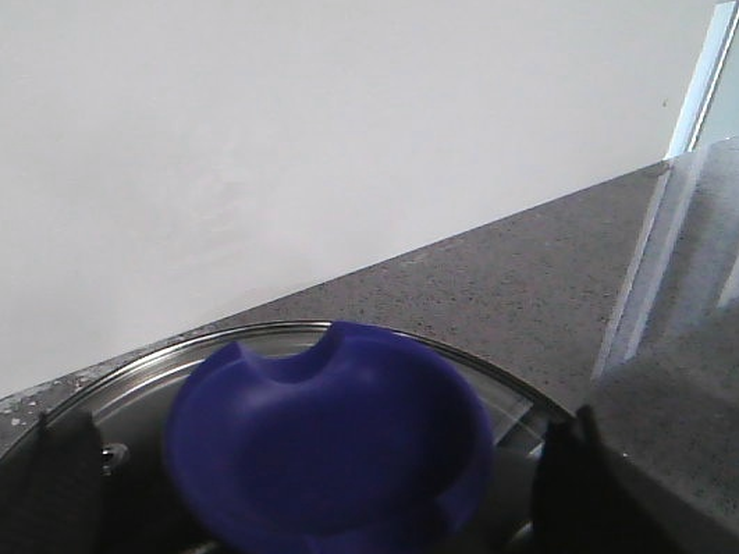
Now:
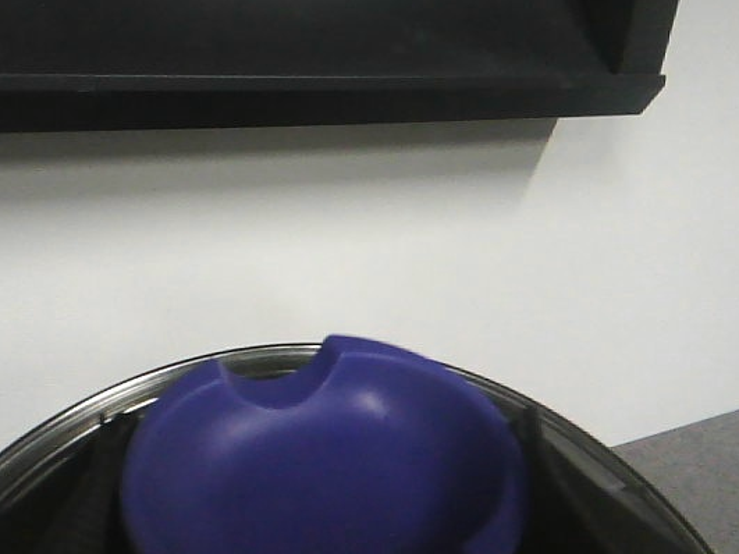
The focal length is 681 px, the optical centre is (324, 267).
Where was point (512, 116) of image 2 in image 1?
out of view
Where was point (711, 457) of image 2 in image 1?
[570, 230]
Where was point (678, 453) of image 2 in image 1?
[537, 229]
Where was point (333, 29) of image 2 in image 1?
out of view
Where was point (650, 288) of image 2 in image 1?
[512, 49]
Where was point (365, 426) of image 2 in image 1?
moved
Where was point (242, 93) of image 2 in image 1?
out of view
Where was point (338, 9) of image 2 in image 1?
out of view
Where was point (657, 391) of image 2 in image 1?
[519, 168]
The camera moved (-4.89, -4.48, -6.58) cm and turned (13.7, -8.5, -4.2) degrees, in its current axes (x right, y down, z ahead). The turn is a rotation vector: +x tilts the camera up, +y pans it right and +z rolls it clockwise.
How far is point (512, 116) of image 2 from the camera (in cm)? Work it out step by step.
In image 1: out of view, so can't triangulate
Depth by eye ≈ 38.6 cm
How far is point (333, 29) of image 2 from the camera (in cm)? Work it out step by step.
In image 1: out of view, so can't triangulate
Depth by eye ≈ 34.0 cm
